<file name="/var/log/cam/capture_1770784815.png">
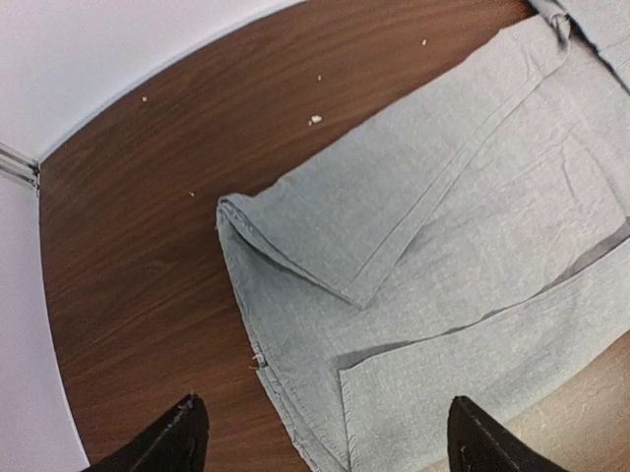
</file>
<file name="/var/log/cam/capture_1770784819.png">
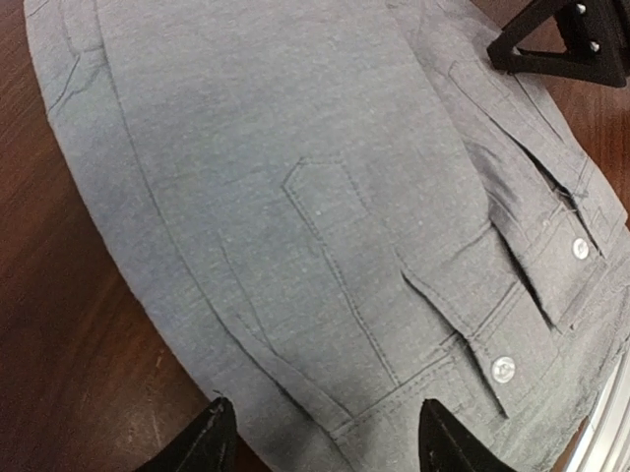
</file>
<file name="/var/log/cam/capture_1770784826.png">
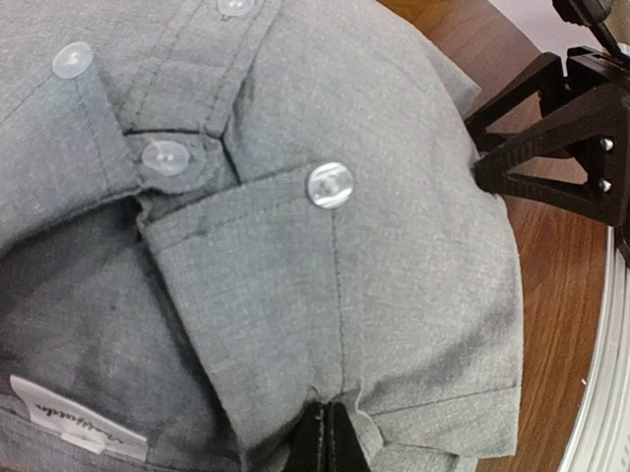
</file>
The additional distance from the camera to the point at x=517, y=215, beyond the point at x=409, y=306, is 3.0 in.
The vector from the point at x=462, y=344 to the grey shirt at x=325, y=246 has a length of 2.4 in.
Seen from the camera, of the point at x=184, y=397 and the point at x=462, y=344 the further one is the point at x=462, y=344.
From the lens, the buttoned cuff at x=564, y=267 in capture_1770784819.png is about 5.7 in away.
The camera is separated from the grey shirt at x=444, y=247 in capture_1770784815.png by 8.9 in.
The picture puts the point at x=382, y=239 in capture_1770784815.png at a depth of 9.2 in.
